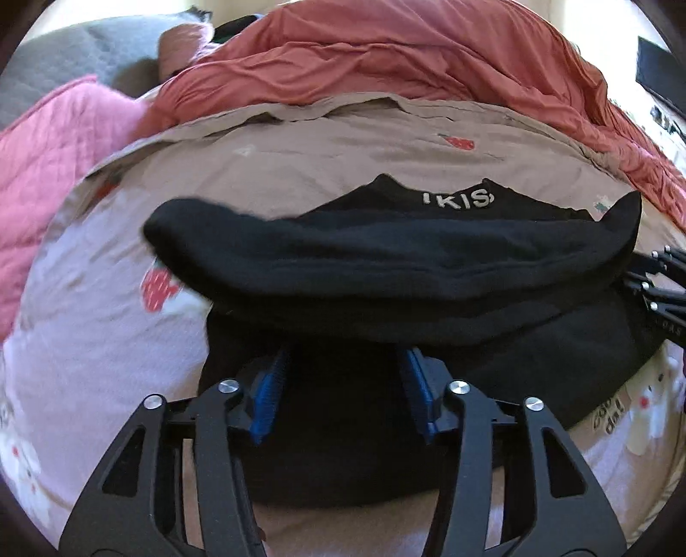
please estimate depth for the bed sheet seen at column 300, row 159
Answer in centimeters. About 29.8cm.
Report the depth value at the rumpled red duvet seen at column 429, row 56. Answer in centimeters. Approximately 39.8cm.
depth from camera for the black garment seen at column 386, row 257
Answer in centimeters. The black garment seen at column 386, row 257 sits about 11.7cm away.
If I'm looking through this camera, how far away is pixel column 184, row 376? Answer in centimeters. Around 13.2cm.
